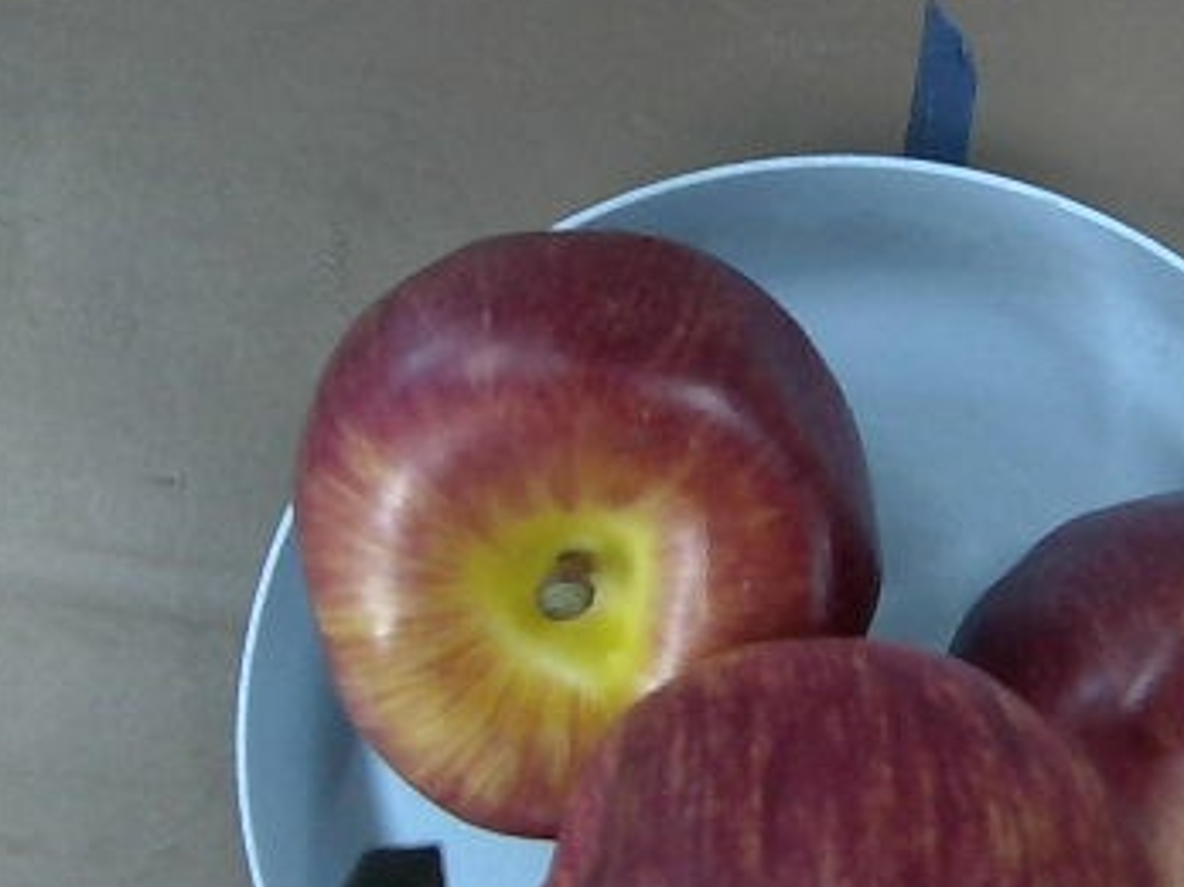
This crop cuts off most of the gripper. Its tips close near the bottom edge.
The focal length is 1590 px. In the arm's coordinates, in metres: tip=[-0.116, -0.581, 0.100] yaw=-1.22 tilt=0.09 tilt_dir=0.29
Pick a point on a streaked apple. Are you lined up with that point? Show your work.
Streaked apple: pixel (581, 465)
Spot straight below the gripper: (923, 878)
Error right in the picture ≈ -0.036 m
Error up in the picture ≈ 0.041 m
Picture right, in the arm's axes = (cos(yaw), sin(yaw)) = (cos(-1.22), sin(-1.22)) = (0.344, -0.939)
Picture up, in the arm's axes = (-sin(yaw), cos(yaw)) = (0.939, 0.344)
Move = error right × picture right + error up × picture up = -0.036 × (0.344, -0.939) + 0.041 × (0.939, 0.344) = (0.026, 0.048) m
Target = tip + move = (-0.116, -0.581) + (0.026, 0.048) = (-0.090, -0.533) m
Distance to move = √(0.026² + 0.048²) = 0.055 m
Lined up (within 0.02 m)? 0.055 ≥ 0.02, so no
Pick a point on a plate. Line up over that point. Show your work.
Plate: pixel (1038, 363)
Spot straight below the gripper: (923, 878)
Error right in the picture ≈ 0.024 m
Error up in the picture ≈ 0.049 m
Picture right, in the arm's axes = (cos(yaw), sin(yaw)) = (cos(-1.22), sin(-1.22)) = (0.344, -0.939)
Picture up, in the arm's axes = (-sin(yaw), cos(yaw)) = (0.939, 0.344)
Move = error right × picture right + error up × picture up = 0.024 × (0.344, -0.939) + 0.049 × (0.939, 0.344) = (0.054, -0.006) m
Target = tip + move = (-0.116, -0.581) + (0.054, -0.006) = (-0.062, -0.587) m
Distance to move = √(0.054² + (-0.006)²) = 0.054 m
Lined up to begin with (within 0.02 m)? 0.054 ≥ 0.02, so no
